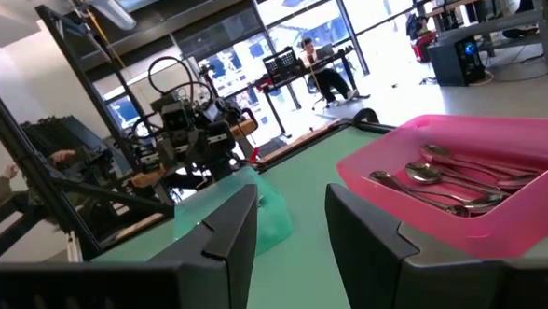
Question: At what distance from the camera does the surface at <307, 23> appear? Round it. Tell me briefly.
Answer: Its depth is about 358cm.

Question: Using depth, how far is the surface at <403, 63> from the surface at <222, 3>? Round it. Tell me briefly.
Answer: About 229cm.

Question: Which is at a greater distance from the camera, the surface at <222, 3> or the surface at <462, 21>? Tell me briefly.
Answer: It's the surface at <222, 3>.

Question: the camera and the surface at <403, 63> less than 700cm apart? (yes/no)
Answer: yes

Question: how far is it the surface at <314, 207> to the surface at <307, 23>
Round it. Tell me briefly.
Answer: Around 348cm, point to point.

Question: depth from camera for the surface at <496, 3>
Round it. Tell me briefly.
Answer: It's roughly 243cm from the lens.

Question: Does the surface at <483, 73> sit beyond the 640cm mark from the camera? (yes/no)
Answer: no

Question: distance from the surface at <496, 3> to the surface at <483, 73>? Round it. Tell me briefly.
Answer: ~56cm

